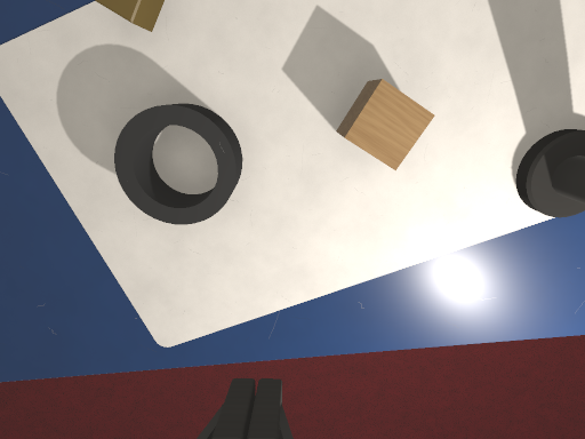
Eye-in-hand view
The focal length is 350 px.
- What's the fingertip-to-target distance if the target is the roll of tape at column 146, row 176, in centimeters? Digits only.
= 29.0
- Going by the picture from the wrist, should the gripper shift up or shift down to point at the block at column 384, row 122?
= up
- Report the depth value at the block at column 384, row 122. (in centimeters) Digits only.
= 29.7
- Do I correct left or right to get aligned with the block at column 384, row 122?
= right
- Give the sideways, vertical and forward/back distances from the fingertips to pixel column 456, row 228. (in centimeters) Digits only. Count right and down and forward as positive.
= 19.2, -2.4, 29.7
